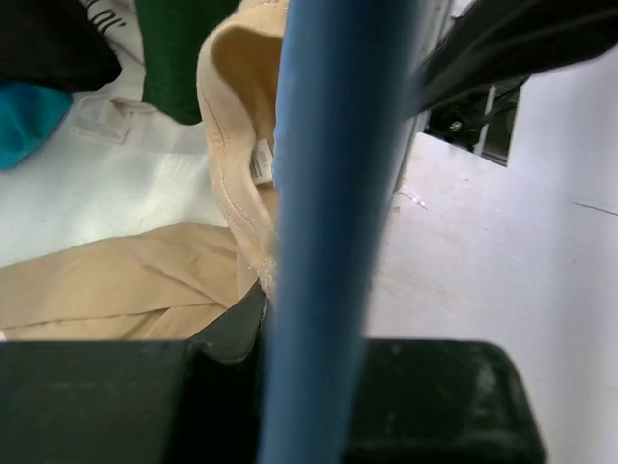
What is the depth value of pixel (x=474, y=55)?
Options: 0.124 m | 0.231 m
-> 0.124 m
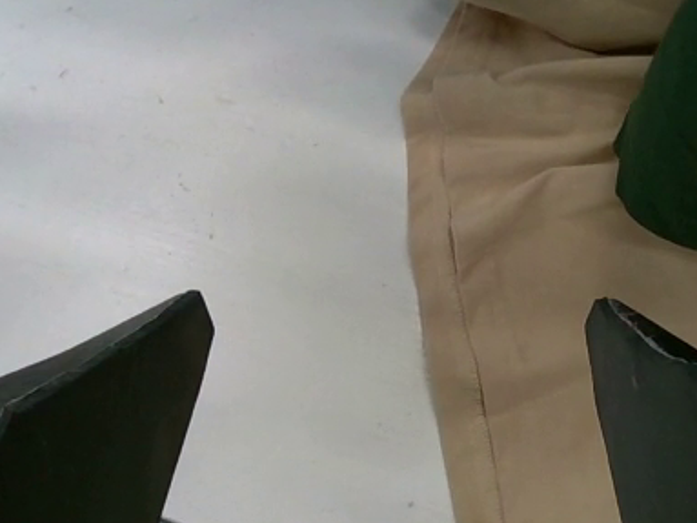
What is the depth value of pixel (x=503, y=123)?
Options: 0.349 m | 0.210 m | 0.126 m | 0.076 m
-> 0.349 m
